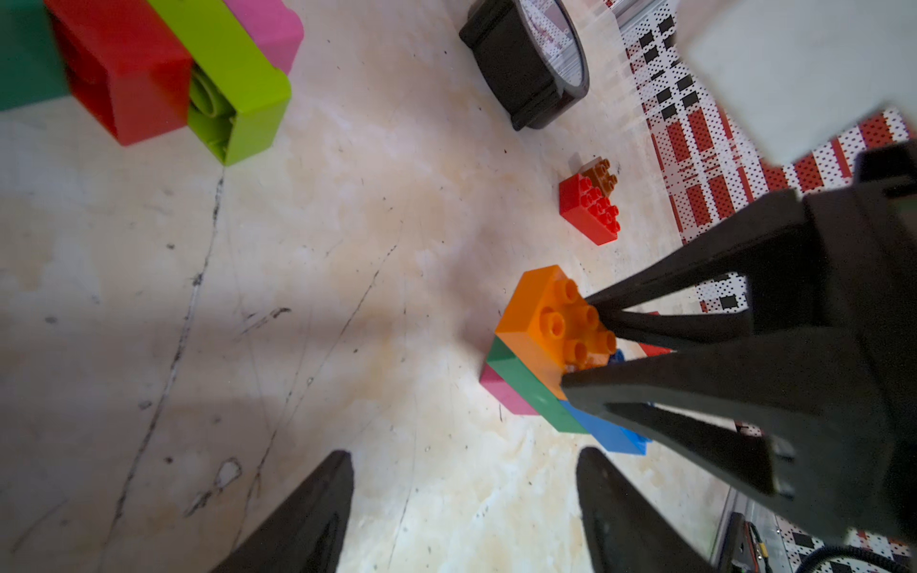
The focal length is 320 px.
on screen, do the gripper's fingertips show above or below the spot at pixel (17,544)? Above
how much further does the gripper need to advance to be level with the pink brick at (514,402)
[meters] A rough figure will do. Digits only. 0.06
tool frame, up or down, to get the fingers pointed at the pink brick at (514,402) down
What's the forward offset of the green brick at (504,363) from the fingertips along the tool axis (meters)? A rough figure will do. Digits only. 0.05
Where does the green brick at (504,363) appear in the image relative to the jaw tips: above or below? Above
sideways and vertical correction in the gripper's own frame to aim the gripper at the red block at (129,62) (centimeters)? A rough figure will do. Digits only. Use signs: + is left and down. [+8, -10]
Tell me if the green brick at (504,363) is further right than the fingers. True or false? True
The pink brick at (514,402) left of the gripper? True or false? False
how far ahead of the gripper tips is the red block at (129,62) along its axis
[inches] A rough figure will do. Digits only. 1
